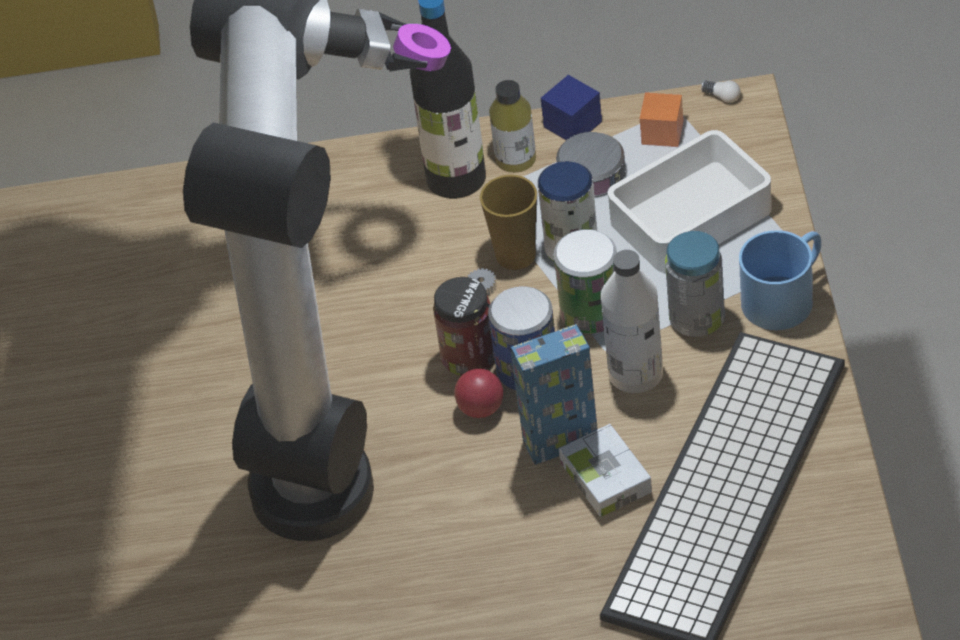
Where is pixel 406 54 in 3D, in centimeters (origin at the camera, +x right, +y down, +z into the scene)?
(-8.4, -30.3, 343.4)

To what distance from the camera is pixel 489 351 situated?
3.528 metres

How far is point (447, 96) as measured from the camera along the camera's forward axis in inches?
142.05

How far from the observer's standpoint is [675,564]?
3.318 meters

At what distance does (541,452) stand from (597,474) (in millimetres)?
78

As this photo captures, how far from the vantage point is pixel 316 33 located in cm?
336.4

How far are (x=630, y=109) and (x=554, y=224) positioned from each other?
288mm

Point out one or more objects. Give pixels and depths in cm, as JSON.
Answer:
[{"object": "jar", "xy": [463, 325], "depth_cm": 347.6}, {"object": "bulb", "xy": [722, 90], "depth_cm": 379.0}]

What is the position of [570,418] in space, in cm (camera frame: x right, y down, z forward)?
(10.3, 11.2, 341.4)

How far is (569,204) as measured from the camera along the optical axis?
3.561 meters

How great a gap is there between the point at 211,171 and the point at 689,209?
2.700ft

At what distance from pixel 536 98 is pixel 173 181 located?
128.3 centimetres

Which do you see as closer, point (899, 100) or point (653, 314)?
point (653, 314)

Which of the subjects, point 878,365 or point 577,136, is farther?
point 878,365

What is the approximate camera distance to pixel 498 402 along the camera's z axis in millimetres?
3478

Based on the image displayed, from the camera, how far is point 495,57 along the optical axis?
5054 millimetres

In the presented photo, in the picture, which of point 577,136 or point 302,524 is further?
point 577,136

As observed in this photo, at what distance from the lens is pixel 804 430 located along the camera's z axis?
342.9cm
